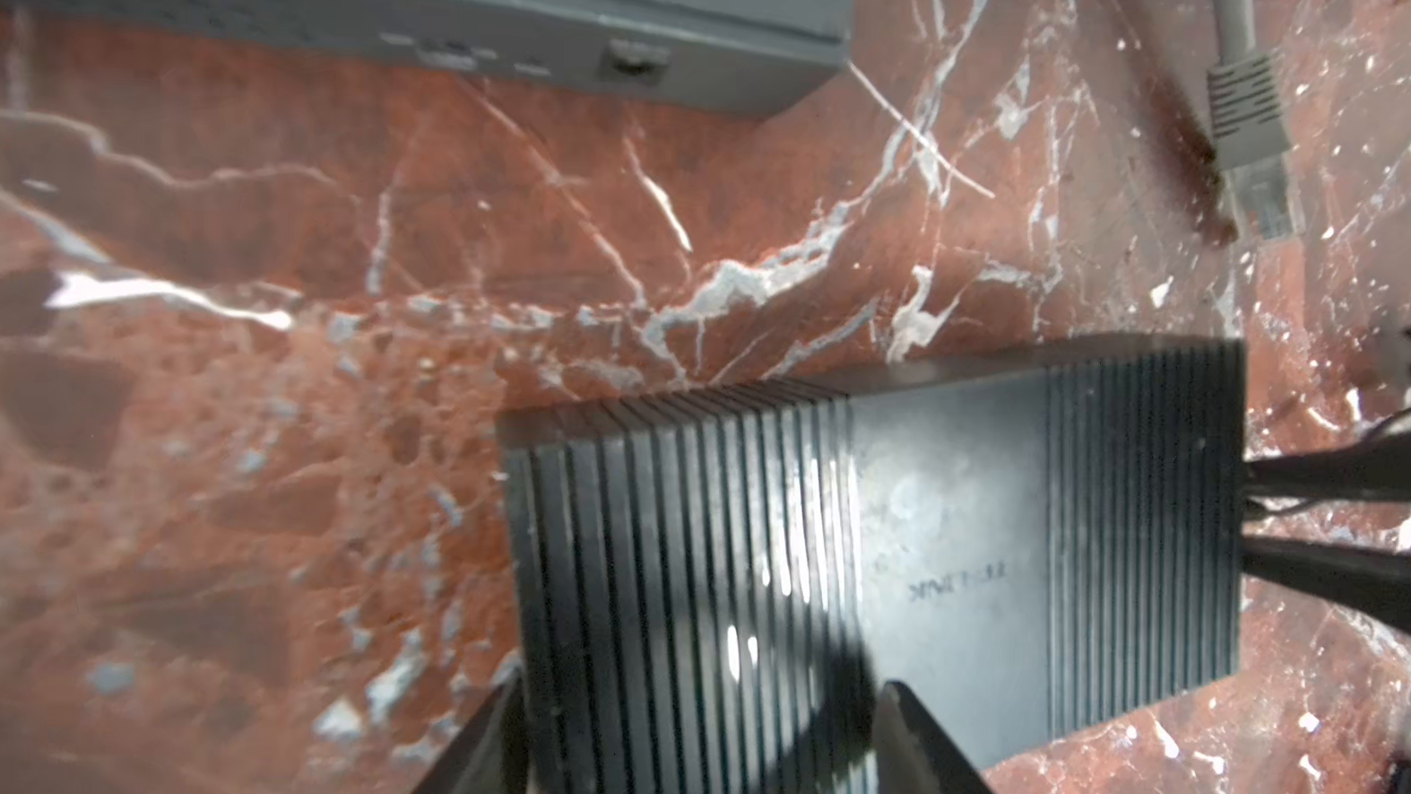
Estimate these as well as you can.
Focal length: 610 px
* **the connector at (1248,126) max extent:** 4.2 cm.
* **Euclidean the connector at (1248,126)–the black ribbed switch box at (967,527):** 11.9 cm.
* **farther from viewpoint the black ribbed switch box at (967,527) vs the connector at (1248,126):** The connector.
